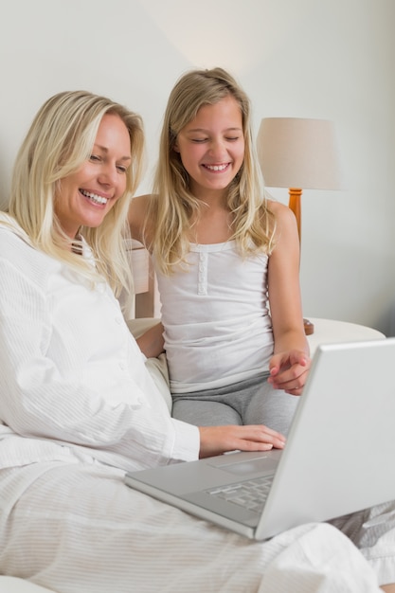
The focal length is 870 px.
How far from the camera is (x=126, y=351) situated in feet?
5.19

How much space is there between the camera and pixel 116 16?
2.22 metres

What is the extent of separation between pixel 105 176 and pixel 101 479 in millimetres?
582

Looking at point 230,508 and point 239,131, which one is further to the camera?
point 239,131

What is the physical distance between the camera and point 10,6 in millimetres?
1822

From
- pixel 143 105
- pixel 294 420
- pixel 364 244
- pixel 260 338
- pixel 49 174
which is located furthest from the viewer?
pixel 364 244

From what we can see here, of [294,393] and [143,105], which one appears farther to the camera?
[143,105]

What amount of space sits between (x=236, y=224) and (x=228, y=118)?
0.23 metres

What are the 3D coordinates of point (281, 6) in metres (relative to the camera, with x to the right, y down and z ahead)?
(0.30, -1.02, 3.05)

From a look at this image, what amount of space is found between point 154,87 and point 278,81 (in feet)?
2.66

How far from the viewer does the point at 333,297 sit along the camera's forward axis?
3594mm

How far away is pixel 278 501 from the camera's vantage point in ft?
3.20

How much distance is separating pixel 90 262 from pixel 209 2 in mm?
1368

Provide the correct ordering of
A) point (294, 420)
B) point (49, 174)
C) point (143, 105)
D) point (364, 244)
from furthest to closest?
point (364, 244) → point (143, 105) → point (49, 174) → point (294, 420)

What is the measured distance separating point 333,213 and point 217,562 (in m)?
2.61

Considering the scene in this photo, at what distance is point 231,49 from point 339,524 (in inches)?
76.4

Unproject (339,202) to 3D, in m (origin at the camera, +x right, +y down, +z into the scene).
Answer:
(0.58, -0.38, 3.53)

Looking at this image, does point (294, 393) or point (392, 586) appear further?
point (294, 393)

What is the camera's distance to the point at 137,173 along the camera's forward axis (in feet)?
5.75

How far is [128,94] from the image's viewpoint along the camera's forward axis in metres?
2.28

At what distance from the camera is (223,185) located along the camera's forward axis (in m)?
1.92

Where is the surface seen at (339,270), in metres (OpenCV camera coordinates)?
(0.59, -0.11, 3.62)

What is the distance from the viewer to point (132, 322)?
214 cm
